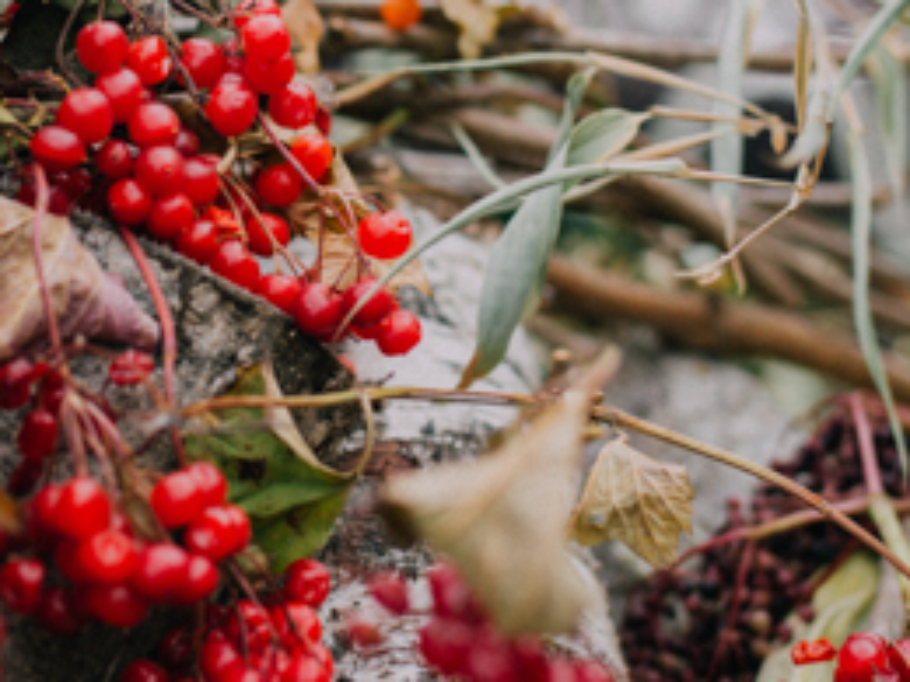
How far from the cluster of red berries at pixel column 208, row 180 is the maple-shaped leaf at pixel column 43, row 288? 5.4 centimetres
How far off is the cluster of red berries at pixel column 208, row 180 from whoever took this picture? 37.6 centimetres
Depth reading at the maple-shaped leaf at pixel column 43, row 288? 33.4 centimetres
